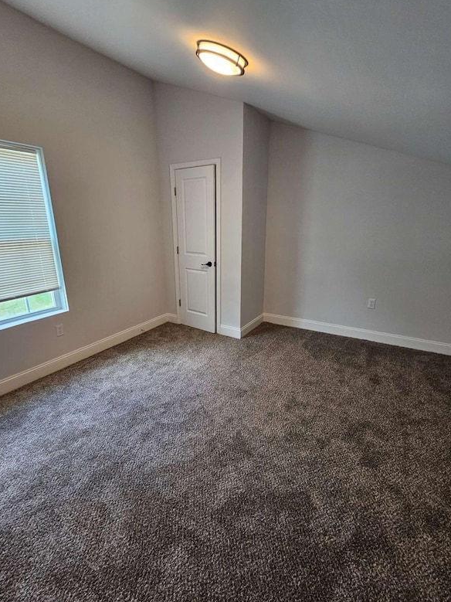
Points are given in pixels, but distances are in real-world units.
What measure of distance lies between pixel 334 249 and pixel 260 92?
186cm

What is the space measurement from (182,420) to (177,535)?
82cm

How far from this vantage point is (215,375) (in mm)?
2704

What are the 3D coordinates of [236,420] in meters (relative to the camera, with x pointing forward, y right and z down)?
(2.11, 0.08, 0.88)

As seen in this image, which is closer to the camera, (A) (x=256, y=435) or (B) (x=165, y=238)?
(A) (x=256, y=435)

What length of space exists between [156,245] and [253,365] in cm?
202

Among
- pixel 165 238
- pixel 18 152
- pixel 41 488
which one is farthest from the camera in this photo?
pixel 165 238

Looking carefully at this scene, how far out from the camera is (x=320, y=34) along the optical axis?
1331 mm

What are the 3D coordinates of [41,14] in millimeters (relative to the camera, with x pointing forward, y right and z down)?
(2183, -1392, -2156)

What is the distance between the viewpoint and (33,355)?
8.55 ft

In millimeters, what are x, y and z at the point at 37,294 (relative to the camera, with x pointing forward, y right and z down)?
(2635, -1758, -55)

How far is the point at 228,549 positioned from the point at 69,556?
0.71m

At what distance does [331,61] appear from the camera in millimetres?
1541

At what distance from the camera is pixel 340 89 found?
6.05 feet

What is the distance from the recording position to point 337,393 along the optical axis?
8.02 ft

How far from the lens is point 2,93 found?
2.19 m

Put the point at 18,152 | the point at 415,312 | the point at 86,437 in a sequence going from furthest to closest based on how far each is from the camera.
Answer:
the point at 415,312
the point at 18,152
the point at 86,437

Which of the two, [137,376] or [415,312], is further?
[415,312]

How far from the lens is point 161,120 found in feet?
11.3

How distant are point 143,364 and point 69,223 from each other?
156 centimetres

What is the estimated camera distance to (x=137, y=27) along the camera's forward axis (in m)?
1.99

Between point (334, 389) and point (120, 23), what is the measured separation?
10.5 feet

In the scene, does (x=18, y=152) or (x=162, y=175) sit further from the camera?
(x=162, y=175)
